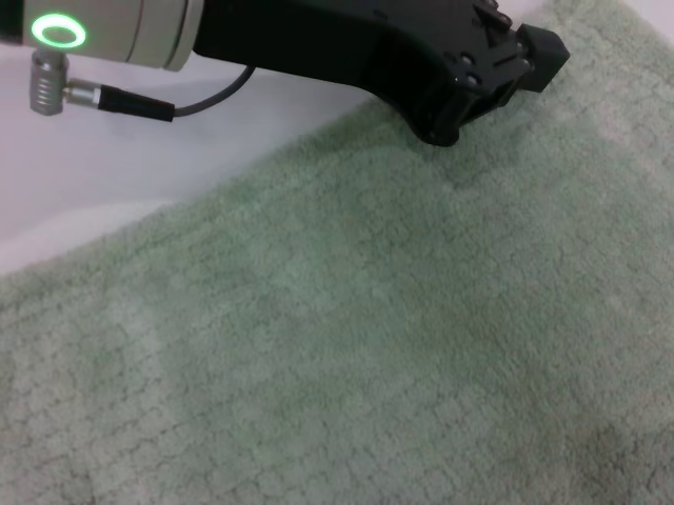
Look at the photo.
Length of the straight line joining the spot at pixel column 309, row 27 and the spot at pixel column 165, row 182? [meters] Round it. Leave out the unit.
0.09

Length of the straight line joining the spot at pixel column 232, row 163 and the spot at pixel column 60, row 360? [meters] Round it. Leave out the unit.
0.10

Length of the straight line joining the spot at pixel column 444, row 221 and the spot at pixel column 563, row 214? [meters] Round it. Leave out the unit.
0.05

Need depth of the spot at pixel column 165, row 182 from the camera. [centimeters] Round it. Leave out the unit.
26

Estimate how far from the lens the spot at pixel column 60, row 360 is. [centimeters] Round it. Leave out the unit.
22

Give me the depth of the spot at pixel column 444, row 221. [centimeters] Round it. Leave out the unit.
25

